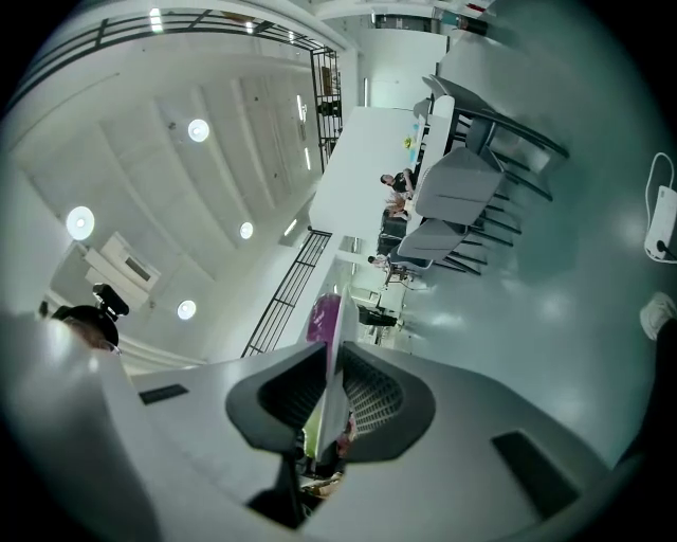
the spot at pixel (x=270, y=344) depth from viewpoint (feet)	13
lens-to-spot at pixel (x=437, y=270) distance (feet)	8
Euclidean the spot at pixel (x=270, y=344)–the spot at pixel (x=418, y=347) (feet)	12
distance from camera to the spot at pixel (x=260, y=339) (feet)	14
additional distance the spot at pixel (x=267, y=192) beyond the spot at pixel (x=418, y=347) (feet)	14
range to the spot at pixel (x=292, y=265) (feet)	18
